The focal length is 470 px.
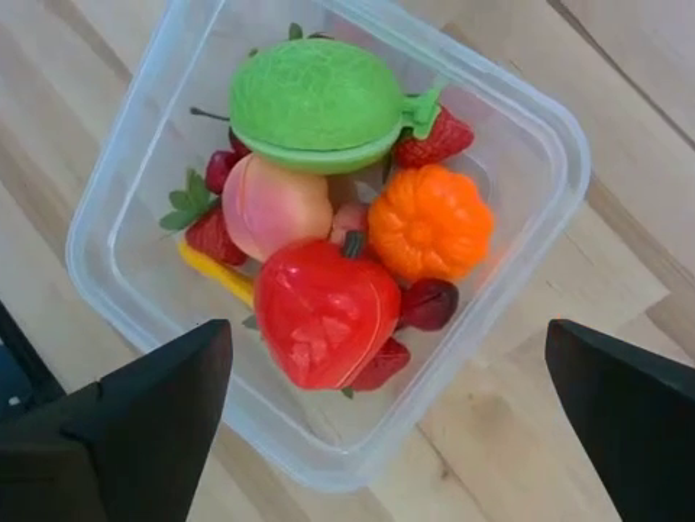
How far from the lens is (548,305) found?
0.215 m

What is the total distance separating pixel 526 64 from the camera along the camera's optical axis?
0.678ft

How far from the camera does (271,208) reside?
0.668 ft

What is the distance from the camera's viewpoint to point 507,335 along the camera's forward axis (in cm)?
22.3

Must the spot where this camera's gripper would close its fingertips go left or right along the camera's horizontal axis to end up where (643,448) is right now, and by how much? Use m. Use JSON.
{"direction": "right", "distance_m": 0.037}

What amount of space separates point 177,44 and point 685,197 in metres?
0.220

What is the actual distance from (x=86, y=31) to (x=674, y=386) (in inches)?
13.18

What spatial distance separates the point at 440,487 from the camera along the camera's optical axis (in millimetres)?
242

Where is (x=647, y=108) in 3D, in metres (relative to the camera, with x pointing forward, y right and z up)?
(0.193, 0.127, 0.064)

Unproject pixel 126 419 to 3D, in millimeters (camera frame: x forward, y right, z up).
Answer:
(65, -30, -22)

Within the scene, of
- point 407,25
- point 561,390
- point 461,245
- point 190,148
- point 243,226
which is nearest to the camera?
point 561,390

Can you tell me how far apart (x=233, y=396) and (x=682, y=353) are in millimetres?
228

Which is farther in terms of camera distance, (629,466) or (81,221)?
(81,221)

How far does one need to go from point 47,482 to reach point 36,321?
325 millimetres

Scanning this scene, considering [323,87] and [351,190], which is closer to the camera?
[323,87]

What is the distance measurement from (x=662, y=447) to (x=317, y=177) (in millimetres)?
164

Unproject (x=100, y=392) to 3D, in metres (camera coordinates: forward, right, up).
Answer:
(0.071, -0.037, -0.020)

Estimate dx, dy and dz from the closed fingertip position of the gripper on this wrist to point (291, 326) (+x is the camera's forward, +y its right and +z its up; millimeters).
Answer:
(70, -34, -7)

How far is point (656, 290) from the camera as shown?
0.200 meters

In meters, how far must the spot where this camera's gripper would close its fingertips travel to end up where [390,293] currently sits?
0.075

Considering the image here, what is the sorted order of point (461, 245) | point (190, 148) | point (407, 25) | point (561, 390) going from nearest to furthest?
1. point (561, 390)
2. point (407, 25)
3. point (461, 245)
4. point (190, 148)

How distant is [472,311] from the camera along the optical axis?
16.2cm

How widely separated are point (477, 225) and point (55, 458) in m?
0.164

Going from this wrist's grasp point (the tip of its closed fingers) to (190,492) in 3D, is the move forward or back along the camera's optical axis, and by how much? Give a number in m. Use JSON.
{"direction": "back", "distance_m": 0.023}

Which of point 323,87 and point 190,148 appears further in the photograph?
point 190,148

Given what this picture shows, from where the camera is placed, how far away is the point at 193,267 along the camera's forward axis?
252 millimetres

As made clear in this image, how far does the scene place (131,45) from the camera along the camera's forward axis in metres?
0.273
